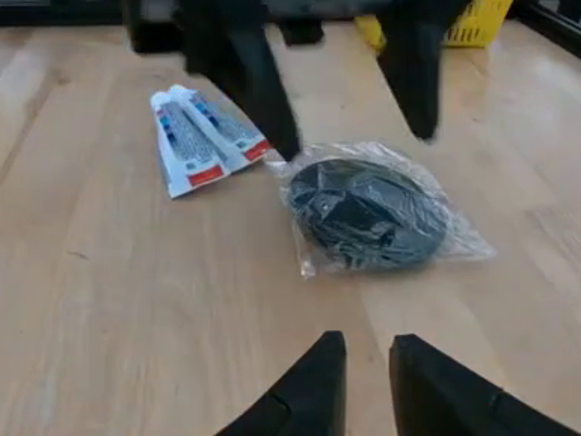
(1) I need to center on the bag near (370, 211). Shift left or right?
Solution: right
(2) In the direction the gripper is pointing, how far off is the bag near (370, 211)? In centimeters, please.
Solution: 15.2 centimeters
